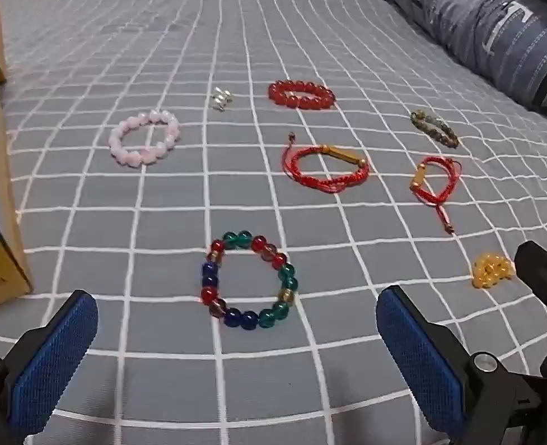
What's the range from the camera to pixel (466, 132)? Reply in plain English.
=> Looks like 38.0cm.
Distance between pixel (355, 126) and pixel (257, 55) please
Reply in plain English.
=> Straight line: 23.7cm.
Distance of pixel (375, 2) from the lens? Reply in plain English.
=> Approximately 88.7cm.
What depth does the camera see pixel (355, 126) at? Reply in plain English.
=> It's 34.7cm away.
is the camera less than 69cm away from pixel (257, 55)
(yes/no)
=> Yes.
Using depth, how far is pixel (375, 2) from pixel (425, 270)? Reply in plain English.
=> Around 99.8cm, point to point.
